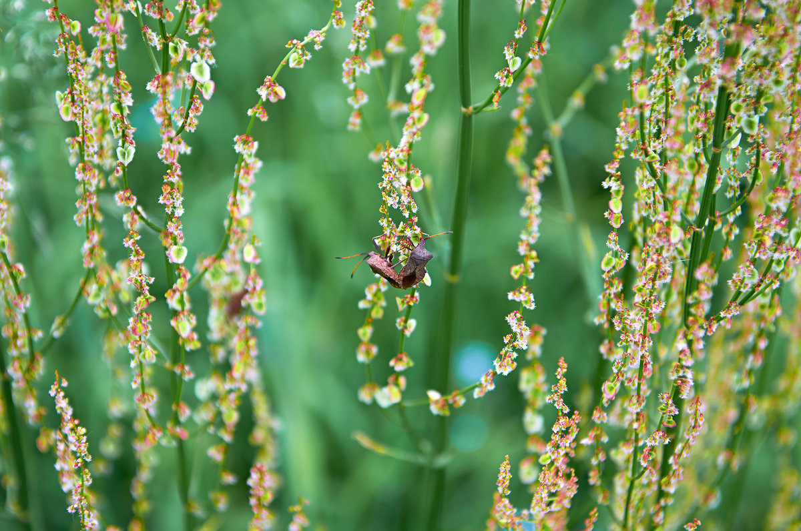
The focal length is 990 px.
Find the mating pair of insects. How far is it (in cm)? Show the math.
Position in the image: (388, 267)
Endpoints: (336, 257), (433, 256)
Size in pixels = √((433 - 336)² + (257 - 256)²) = 97 px
Physical size ≈ 2.5 cm
Distance = focal length · physical size / size in pixels = 990 · 2.5 / 97 = 25.5 cm
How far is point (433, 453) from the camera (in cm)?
31.6
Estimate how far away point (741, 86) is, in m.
0.237
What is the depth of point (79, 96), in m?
0.247
